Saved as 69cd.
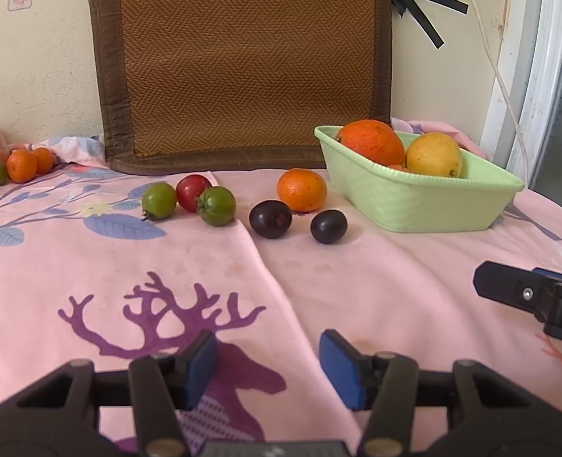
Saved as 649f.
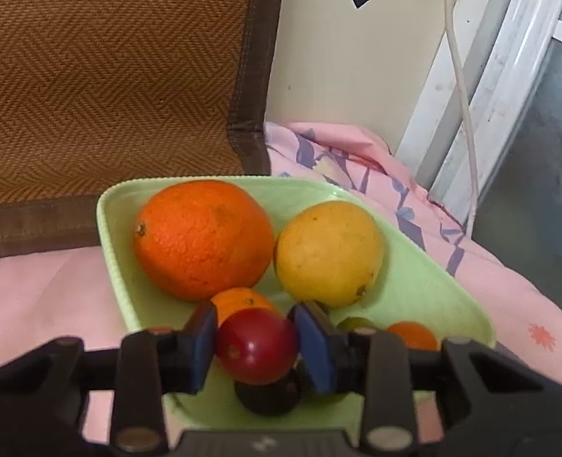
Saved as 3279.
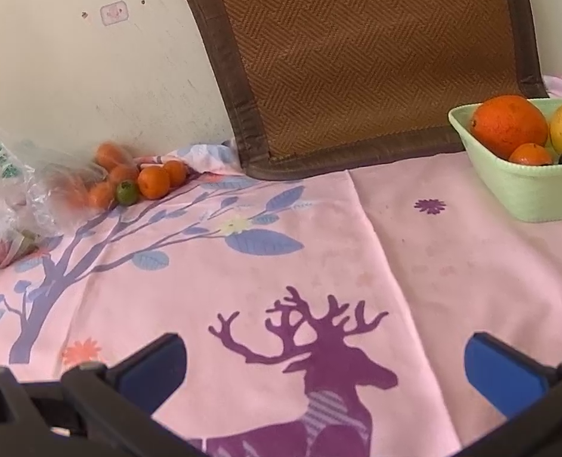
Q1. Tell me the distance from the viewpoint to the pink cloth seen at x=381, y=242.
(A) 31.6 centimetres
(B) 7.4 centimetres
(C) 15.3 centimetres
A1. A

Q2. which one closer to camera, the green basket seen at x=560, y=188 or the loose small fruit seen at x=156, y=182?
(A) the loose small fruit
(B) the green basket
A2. B

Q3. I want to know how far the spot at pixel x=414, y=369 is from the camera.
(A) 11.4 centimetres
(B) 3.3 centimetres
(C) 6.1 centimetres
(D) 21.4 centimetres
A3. D

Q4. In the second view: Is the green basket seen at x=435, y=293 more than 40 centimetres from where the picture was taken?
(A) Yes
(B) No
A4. B

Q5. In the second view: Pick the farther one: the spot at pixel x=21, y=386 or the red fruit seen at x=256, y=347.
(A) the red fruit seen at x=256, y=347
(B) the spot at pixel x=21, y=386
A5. A

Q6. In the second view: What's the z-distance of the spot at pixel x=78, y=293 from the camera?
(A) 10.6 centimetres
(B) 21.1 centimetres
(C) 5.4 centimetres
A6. B

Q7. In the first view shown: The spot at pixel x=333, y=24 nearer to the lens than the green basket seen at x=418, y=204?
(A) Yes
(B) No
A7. B

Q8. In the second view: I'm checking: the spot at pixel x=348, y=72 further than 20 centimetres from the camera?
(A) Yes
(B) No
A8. A

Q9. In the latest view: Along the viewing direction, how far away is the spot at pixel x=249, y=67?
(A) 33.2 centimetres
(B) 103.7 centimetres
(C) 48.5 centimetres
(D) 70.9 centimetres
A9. C

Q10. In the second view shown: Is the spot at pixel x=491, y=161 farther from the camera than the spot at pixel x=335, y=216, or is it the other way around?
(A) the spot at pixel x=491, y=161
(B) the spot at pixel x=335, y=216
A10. A

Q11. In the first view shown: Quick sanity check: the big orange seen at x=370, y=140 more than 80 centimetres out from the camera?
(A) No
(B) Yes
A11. A

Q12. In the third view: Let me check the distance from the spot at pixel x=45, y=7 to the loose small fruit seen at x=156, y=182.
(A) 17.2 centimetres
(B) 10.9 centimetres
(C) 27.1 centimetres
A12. C

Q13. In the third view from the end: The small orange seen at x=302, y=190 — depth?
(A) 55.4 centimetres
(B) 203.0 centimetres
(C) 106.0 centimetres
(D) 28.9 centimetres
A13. D

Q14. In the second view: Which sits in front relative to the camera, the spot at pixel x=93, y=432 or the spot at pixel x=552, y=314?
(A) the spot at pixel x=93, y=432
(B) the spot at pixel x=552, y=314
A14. A

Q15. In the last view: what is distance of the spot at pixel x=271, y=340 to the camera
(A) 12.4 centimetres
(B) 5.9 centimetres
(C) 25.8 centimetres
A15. C

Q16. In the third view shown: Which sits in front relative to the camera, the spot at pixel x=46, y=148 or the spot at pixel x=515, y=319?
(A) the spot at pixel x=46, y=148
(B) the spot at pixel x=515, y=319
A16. B

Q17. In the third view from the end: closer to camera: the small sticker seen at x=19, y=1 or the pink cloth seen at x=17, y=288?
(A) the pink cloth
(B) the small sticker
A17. A

